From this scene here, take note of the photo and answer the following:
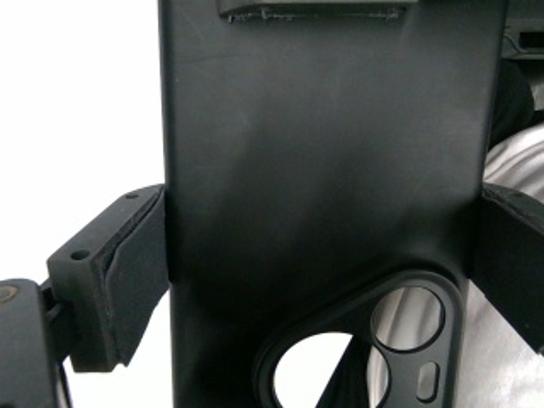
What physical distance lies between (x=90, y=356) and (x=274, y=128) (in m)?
0.054

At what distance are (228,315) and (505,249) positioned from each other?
0.061m

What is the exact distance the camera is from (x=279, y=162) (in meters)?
0.077

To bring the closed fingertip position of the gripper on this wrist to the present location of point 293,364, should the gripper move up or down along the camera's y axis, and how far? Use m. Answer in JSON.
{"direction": "down", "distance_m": 0.087}

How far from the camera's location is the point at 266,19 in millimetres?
71

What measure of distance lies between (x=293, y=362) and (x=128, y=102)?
0.535 ft

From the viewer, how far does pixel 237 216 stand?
0.080m

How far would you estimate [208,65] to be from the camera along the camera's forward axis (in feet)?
0.240

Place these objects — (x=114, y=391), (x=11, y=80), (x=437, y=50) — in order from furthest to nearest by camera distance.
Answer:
(x=114, y=391) → (x=11, y=80) → (x=437, y=50)

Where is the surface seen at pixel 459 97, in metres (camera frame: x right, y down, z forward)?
(0.040, -0.022, 0.075)

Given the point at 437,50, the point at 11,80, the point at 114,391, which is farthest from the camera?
the point at 114,391

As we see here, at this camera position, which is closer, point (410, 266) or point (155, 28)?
point (410, 266)

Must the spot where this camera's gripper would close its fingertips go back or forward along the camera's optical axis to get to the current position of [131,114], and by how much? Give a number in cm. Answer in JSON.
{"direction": "forward", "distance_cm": 5.4}

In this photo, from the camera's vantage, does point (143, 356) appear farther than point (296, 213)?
Yes

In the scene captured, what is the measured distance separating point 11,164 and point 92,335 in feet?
0.415

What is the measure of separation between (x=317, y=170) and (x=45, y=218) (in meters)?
0.139

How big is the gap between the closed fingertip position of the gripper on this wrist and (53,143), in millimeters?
123

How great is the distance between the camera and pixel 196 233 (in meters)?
0.081

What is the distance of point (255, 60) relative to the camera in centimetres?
7.2

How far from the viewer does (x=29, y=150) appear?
158 millimetres

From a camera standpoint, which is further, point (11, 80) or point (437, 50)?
point (11, 80)

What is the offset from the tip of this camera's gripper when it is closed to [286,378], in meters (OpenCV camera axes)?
(-0.009, 0.095, 0.102)

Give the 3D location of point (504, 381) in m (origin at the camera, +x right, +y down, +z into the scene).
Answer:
(0.149, 0.114, 0.226)

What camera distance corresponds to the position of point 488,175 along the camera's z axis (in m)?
0.299

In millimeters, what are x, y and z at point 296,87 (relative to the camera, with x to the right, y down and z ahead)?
(5, -23, 73)

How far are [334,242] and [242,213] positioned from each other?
0.83 inches

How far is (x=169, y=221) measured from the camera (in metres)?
0.082
